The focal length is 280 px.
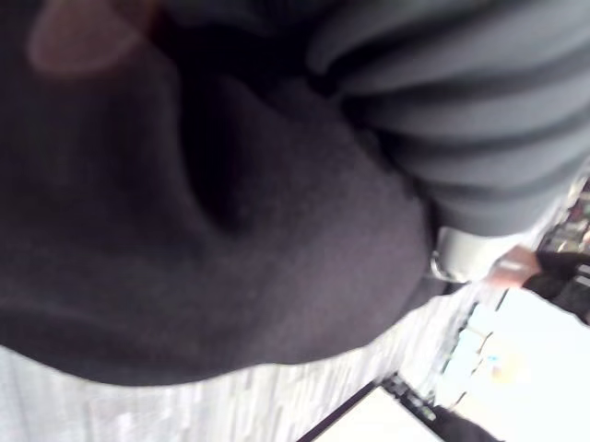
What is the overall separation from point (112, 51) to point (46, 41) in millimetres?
20

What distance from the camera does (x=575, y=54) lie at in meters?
0.081

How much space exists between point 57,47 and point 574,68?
0.529 ft

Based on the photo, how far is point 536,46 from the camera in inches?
3.06

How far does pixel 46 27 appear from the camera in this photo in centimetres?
8.9

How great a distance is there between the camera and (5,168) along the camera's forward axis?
9.0 cm

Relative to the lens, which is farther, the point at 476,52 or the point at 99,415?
the point at 99,415

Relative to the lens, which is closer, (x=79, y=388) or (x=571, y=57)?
(x=571, y=57)

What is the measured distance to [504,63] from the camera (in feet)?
0.263

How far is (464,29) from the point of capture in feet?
0.256

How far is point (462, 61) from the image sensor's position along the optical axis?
81 mm

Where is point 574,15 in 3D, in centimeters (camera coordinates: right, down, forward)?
(7.8, -6.2, 7.8)

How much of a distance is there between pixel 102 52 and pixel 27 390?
85.3 centimetres

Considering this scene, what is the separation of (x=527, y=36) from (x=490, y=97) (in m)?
0.017

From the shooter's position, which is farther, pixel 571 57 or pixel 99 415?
pixel 99 415

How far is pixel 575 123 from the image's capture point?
0.090 m

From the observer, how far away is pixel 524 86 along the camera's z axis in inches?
3.24

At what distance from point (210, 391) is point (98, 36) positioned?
3.780 ft

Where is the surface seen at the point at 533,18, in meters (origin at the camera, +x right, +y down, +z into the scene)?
(0.063, -0.058, 0.075)

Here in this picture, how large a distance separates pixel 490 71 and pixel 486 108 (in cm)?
1.0

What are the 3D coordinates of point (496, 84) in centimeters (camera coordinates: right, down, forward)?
(5.8, -4.3, 8.3)
